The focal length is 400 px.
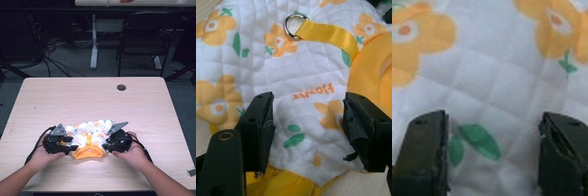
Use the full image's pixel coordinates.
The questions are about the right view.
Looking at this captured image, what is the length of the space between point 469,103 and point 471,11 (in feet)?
0.071

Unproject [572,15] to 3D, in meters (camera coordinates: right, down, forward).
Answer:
(0.021, -0.021, 0.108)

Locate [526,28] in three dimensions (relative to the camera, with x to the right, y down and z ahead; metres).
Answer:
(0.008, -0.016, 0.095)

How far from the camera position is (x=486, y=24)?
0.093 meters

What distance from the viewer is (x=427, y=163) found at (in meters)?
0.071

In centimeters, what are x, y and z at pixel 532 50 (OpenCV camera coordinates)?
(1.0, -1.1, 9.5)

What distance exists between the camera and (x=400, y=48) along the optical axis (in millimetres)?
93

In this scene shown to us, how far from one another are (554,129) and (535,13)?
0.028 meters

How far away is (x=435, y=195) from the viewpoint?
0.069 m

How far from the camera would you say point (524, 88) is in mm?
94

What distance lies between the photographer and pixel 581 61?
10.6cm

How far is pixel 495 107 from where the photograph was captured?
92 millimetres

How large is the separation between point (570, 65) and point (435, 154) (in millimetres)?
48

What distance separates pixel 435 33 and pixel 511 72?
2.0cm

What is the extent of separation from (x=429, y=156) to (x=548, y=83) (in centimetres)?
3.9

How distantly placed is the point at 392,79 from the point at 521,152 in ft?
0.114

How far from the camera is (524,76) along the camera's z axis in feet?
0.309

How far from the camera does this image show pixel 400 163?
71 mm
